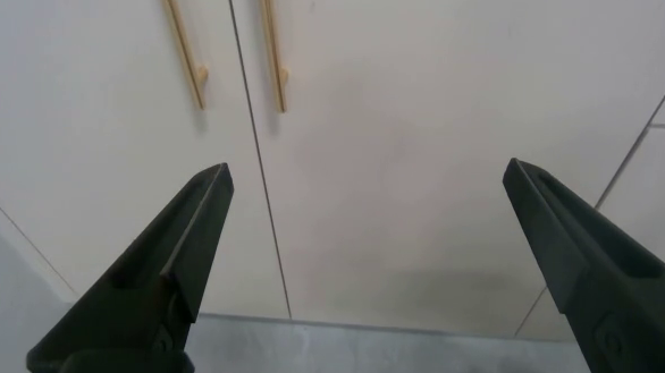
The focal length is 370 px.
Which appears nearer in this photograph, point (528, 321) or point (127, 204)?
point (127, 204)

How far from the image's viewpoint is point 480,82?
1.042ft

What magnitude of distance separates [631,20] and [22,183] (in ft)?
2.159

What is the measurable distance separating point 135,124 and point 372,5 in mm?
267

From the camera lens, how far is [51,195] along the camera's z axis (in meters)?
0.479

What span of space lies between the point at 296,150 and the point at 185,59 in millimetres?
133

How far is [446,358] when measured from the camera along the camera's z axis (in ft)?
2.348

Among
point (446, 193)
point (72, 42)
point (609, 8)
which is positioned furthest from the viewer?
point (446, 193)

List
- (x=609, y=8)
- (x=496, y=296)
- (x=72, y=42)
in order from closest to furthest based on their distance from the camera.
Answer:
(x=609, y=8)
(x=72, y=42)
(x=496, y=296)

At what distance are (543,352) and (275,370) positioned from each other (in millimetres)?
532

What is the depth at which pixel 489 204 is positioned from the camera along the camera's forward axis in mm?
416

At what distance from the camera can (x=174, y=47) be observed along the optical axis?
32.2 centimetres

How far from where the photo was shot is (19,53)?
34.3 centimetres

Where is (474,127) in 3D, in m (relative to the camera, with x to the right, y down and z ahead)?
(0.136, -0.056, 0.349)

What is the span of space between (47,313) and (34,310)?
29 millimetres

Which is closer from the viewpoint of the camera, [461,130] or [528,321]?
[461,130]

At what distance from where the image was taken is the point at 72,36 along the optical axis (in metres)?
0.326

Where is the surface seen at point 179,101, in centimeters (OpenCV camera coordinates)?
(-14.8, -8.2, 36.1)

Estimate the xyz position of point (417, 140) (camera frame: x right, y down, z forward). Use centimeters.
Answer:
(8.4, -4.6, 36.5)

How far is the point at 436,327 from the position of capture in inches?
24.64

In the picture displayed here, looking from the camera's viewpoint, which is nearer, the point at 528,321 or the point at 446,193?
the point at 446,193

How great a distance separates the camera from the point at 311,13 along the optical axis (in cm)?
29.2

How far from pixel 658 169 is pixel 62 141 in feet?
2.082
